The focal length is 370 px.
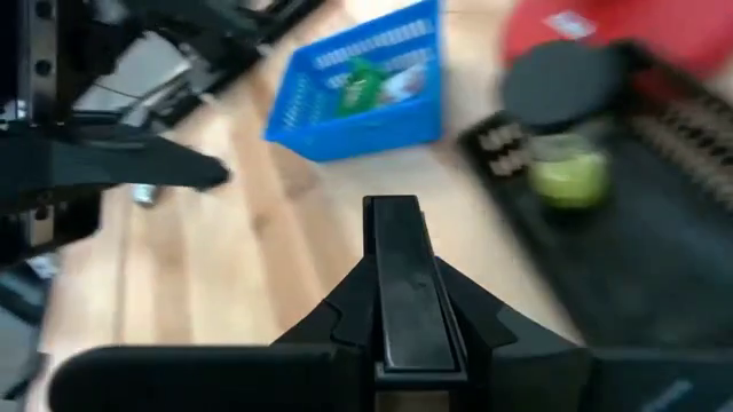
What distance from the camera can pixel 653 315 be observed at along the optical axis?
0.599 ft

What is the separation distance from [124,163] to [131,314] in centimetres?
32.5

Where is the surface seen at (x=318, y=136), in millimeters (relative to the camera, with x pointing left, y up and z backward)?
(39, 59, -305)

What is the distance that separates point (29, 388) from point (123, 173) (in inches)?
17.70

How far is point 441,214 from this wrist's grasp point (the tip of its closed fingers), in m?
0.17

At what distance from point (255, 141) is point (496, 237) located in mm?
301

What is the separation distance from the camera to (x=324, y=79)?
38.2cm

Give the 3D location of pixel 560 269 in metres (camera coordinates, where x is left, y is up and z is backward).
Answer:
(-0.111, -0.035, -0.212)

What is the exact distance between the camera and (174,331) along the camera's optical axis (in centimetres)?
34.3

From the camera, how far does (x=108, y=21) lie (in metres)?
0.16

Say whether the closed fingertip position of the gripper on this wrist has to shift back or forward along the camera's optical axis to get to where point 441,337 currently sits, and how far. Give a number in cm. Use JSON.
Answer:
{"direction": "back", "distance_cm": 4.1}

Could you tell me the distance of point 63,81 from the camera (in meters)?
0.15

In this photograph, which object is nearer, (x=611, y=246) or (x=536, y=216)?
(x=611, y=246)

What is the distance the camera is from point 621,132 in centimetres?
23.2

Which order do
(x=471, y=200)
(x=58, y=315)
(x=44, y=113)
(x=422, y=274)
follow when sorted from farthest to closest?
1. (x=58, y=315)
2. (x=471, y=200)
3. (x=44, y=113)
4. (x=422, y=274)

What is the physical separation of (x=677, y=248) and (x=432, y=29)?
0.784ft

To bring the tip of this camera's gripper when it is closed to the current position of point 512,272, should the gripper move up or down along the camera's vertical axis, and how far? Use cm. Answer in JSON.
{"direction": "down", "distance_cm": 2.0}

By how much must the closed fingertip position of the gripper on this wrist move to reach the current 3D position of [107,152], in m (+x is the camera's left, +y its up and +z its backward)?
(0.104, 0.039, -0.023)

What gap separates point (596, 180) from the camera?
20.5 cm

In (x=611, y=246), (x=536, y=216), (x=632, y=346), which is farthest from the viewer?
(x=536, y=216)

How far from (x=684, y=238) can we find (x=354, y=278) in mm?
197

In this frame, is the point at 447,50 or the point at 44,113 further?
the point at 447,50

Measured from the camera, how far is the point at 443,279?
0.285 ft

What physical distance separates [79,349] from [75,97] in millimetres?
368

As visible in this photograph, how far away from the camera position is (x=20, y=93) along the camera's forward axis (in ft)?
0.45

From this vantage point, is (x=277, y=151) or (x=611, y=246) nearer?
(x=611, y=246)

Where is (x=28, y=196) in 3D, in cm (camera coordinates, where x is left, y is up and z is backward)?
(12.2, 0.5, -13.3)
